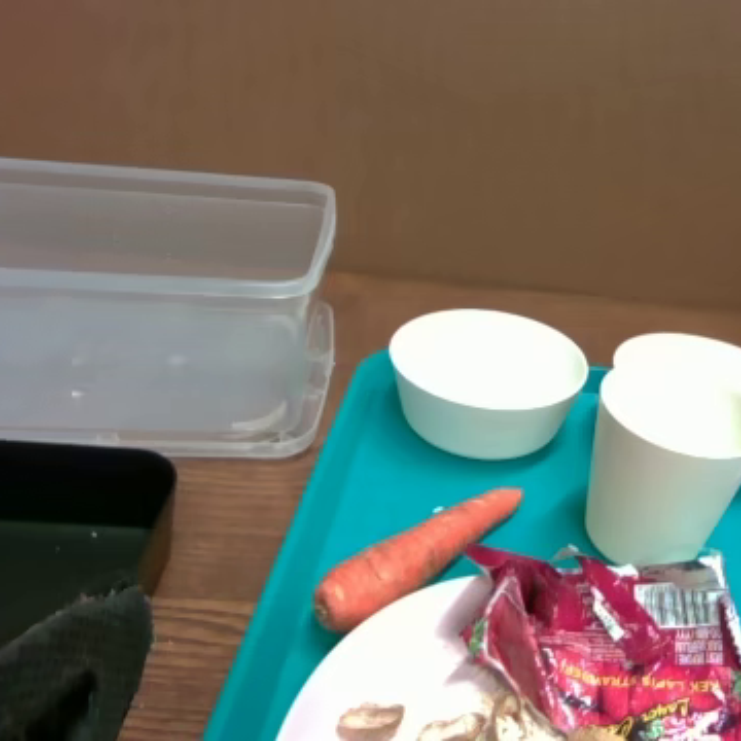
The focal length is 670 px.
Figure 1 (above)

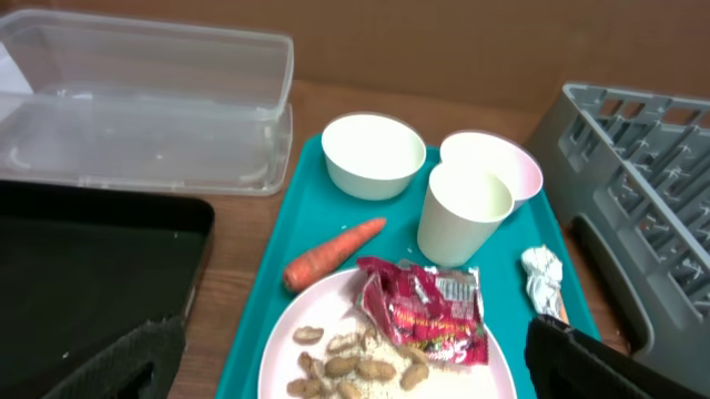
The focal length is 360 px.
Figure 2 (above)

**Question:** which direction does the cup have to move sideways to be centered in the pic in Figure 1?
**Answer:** Left

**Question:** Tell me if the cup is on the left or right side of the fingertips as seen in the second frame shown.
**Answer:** Right

